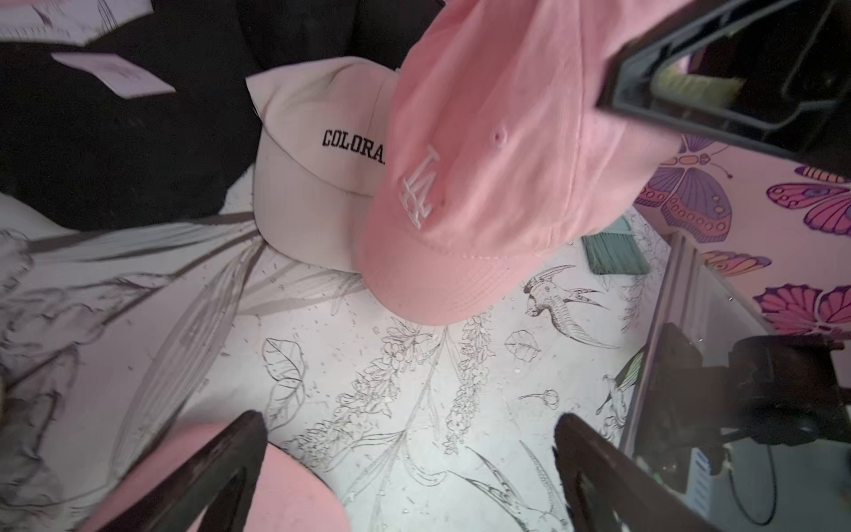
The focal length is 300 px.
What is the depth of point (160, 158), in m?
0.213
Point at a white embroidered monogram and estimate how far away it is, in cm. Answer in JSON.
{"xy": [418, 185], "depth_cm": 14.1}
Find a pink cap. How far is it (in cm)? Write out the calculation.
Position in the image: (515, 169)
Edge pixels: (387, 152), (655, 168)
Size in pixels = sqrt((655 - 387)**2 + (168 - 152)**2) = 268 px
Real size ~ 11.4 cm
Distance from the camera = focal length * real size / size in pixels = 300 * 11.4 / 268 = 12.8 cm
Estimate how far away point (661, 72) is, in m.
0.096
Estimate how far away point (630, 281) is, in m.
0.457
